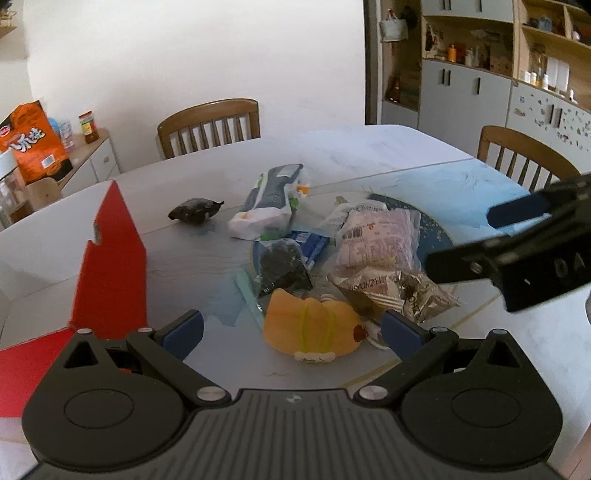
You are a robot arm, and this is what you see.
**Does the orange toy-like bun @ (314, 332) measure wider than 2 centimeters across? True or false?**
True

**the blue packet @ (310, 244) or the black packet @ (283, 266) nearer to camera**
The black packet

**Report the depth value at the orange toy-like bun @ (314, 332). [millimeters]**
Around 184 millimeters

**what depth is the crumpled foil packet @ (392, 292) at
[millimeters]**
Around 190 millimeters

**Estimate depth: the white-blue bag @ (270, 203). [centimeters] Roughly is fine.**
Around 30 centimeters

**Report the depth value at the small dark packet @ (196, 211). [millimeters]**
Around 343 millimeters

